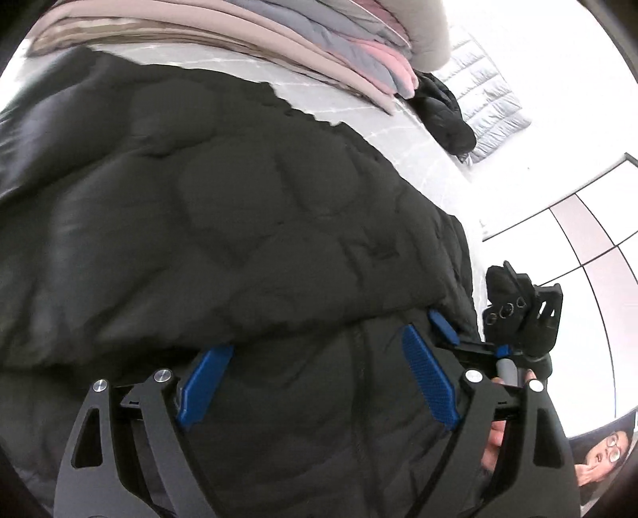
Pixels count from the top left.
**camera to point (208, 64) distance pls**
~20.4 cm.

**Which lies at the greater depth: point (243, 291) or point (467, 87)?**
Point (467, 87).

**Tell me the distance from the camera to point (116, 257).**
~8.3 cm.

**Which one is closer up, point (526, 227) or point (123, 229)?**
Point (123, 229).

